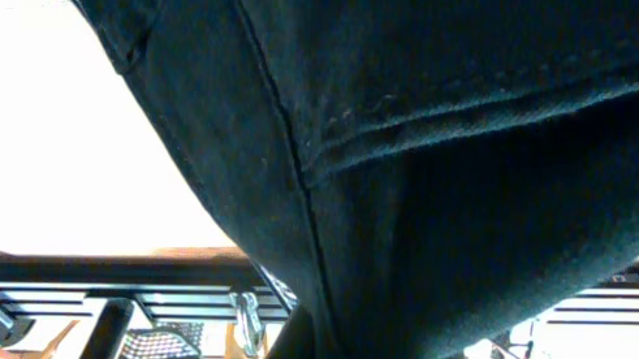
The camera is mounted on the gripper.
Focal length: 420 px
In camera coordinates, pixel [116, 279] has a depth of 35 centimeters.
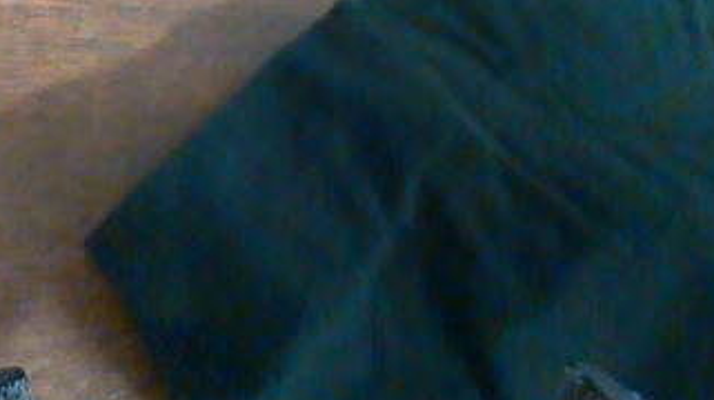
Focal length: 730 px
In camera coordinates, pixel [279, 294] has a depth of 15 centimeters.
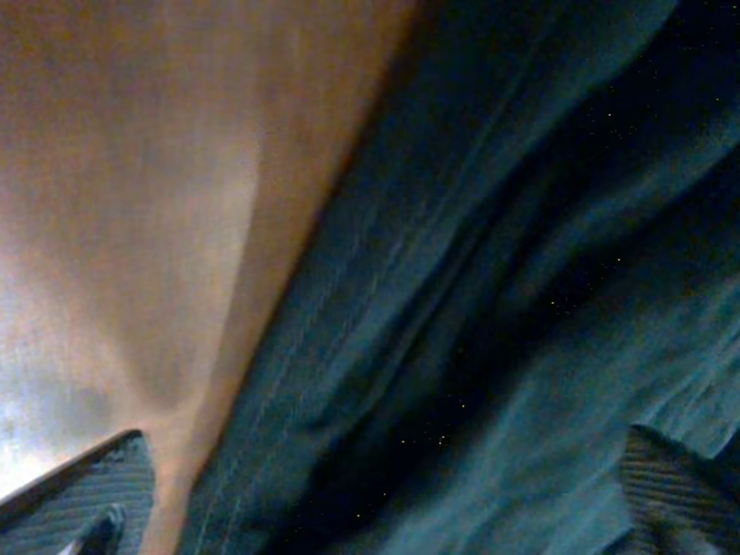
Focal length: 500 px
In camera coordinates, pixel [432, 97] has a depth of 9 centimeters.
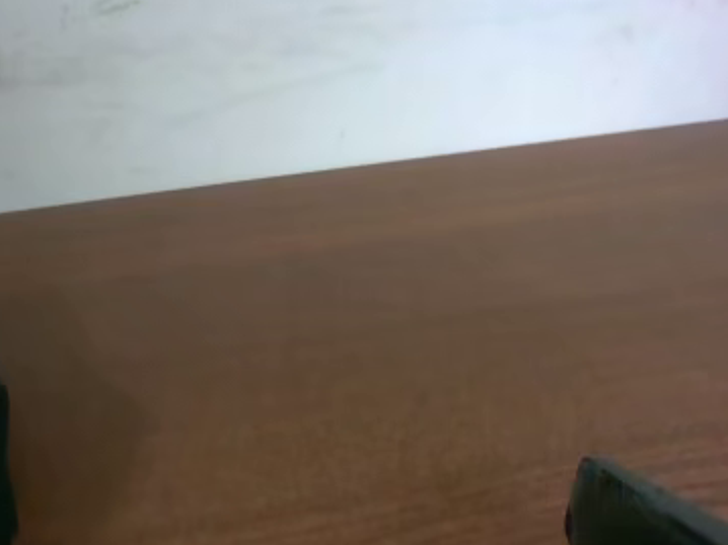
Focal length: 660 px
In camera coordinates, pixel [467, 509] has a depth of 30 centimeters.
